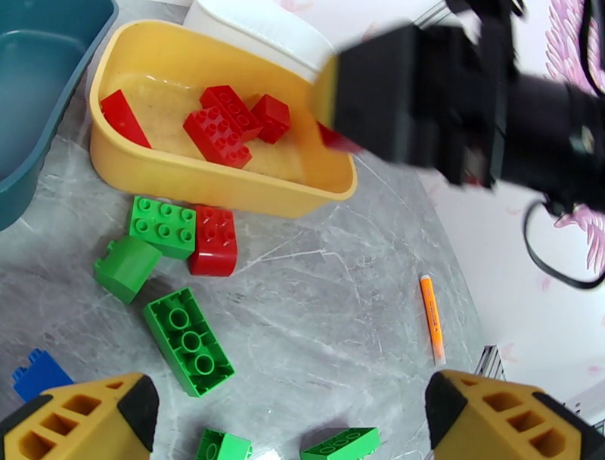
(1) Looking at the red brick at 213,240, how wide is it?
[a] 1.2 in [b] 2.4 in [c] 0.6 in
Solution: [a] 1.2 in
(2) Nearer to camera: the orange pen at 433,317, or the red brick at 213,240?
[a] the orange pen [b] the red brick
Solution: [b] the red brick
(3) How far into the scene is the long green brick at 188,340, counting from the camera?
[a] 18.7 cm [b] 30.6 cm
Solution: [a] 18.7 cm
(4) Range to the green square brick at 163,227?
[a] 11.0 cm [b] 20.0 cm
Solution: [b] 20.0 cm
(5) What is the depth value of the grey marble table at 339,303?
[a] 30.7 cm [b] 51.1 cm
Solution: [a] 30.7 cm
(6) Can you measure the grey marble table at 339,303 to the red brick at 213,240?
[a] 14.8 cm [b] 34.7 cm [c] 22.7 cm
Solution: [a] 14.8 cm
